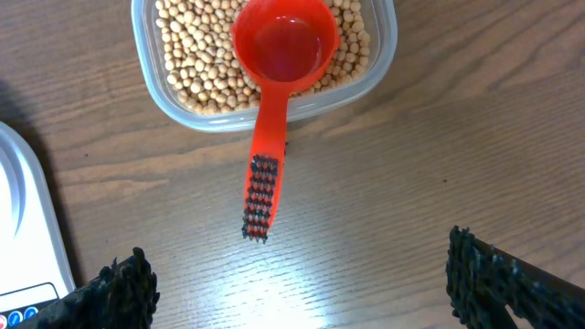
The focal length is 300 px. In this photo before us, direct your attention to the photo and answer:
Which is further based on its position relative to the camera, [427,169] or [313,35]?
[427,169]

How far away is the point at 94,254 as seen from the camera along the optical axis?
259 mm

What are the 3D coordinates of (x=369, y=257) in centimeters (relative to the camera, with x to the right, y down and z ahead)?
(6.8, 8.1, 25.3)

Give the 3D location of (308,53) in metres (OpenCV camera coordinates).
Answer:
(0.013, -0.076, 0.205)

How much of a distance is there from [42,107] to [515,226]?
1.383 feet

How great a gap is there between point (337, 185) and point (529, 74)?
186mm

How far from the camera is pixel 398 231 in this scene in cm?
25.2

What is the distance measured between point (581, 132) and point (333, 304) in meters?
0.254

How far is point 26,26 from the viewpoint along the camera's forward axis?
258 mm

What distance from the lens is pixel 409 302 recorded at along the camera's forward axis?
0.252 m

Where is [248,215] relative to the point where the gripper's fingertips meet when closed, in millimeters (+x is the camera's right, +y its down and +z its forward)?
(-24, -4, 79)

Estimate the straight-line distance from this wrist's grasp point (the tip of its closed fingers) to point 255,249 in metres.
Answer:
0.168

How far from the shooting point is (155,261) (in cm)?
25.8

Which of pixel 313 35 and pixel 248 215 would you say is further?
pixel 313 35

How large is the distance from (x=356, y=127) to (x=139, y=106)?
0.616 feet

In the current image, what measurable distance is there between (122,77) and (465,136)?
298 mm

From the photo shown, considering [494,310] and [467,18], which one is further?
[467,18]

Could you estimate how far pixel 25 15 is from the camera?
25.8 cm

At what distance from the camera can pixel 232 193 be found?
0.255 m

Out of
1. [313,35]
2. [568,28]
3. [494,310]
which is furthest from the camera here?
[568,28]

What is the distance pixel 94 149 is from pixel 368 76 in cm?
23.6

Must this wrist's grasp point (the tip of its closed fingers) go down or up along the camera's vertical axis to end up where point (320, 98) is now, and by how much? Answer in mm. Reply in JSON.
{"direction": "up", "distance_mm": 75}

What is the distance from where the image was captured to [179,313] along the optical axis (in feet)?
0.847

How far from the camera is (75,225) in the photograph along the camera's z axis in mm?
259

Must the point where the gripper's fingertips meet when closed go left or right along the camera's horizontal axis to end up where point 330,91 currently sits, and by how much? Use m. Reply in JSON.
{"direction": "right", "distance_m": 0.025}

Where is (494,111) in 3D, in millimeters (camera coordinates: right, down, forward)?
(172, -43, 248)

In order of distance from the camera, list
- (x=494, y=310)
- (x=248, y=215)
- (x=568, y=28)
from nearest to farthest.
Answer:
(x=494, y=310), (x=248, y=215), (x=568, y=28)
